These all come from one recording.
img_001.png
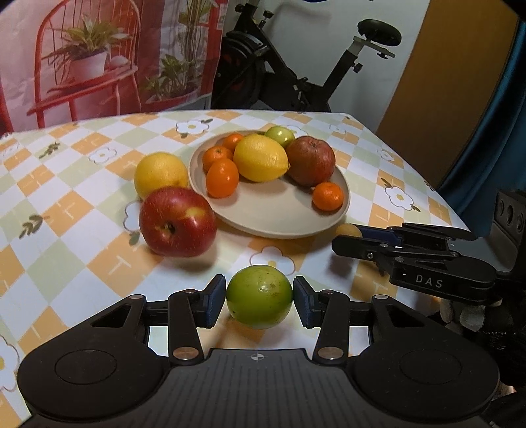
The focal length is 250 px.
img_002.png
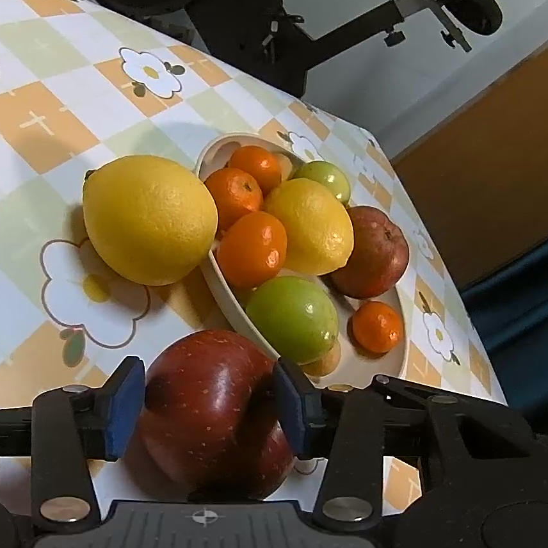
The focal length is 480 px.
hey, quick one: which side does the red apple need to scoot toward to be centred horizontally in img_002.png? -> Left.
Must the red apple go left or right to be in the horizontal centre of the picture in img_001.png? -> Right.
